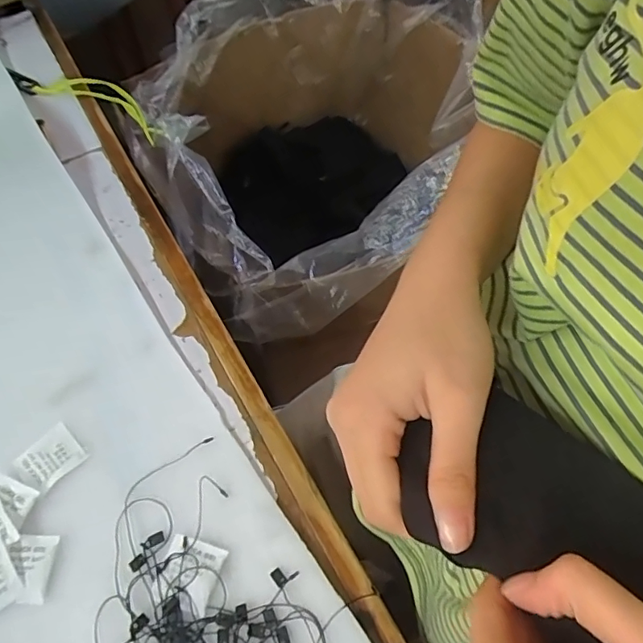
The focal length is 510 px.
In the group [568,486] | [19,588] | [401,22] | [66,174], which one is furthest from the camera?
[401,22]

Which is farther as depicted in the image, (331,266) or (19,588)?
(331,266)

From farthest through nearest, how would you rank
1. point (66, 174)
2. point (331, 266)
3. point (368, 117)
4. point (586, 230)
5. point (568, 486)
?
point (368, 117) > point (331, 266) > point (66, 174) > point (568, 486) > point (586, 230)

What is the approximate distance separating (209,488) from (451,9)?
103.2 centimetres

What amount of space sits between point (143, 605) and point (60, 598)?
0.055 metres

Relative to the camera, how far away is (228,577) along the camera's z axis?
12.89 inches

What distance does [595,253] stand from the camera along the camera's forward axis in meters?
0.192

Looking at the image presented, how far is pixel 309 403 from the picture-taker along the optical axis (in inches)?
19.88

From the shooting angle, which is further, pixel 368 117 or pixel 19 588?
pixel 368 117

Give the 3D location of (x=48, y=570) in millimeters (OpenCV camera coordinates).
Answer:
(-179, 163, 334)

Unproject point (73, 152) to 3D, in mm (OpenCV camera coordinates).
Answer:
(-272, -185, 559)

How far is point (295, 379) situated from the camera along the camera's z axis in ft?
2.578

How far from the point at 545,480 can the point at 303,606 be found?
184 millimetres

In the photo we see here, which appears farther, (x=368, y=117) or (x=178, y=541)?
(x=368, y=117)

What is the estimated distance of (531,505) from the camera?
0.695 ft

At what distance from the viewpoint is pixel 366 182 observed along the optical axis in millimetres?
1287

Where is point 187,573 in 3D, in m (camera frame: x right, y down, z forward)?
(-0.086, 0.162, 0.328)

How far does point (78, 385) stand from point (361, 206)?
103.7 cm

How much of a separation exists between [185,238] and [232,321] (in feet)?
0.442

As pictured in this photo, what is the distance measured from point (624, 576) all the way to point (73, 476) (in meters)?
0.341

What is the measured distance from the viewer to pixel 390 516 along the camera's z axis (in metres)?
0.210

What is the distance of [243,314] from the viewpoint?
66.1cm

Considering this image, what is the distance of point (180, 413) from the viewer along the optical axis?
1.270ft
